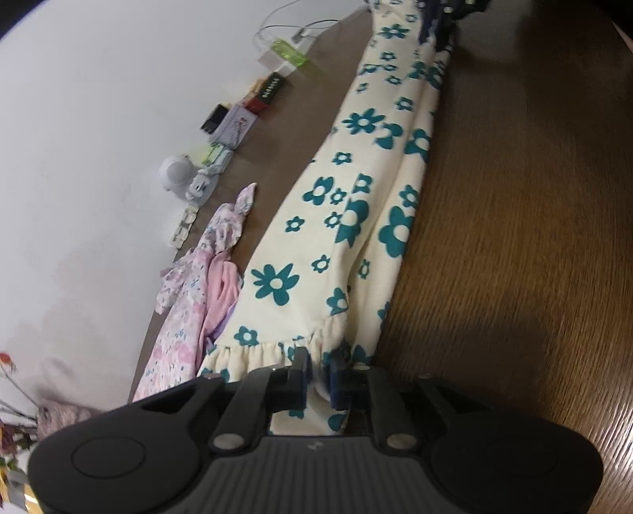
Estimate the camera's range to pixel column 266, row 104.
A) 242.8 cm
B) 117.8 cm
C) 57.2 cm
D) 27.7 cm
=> C) 57.2 cm
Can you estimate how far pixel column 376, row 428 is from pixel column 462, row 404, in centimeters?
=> 3.2 cm
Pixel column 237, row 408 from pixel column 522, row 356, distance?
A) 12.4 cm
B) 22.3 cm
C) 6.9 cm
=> A) 12.4 cm
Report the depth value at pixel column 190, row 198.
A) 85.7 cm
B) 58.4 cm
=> B) 58.4 cm
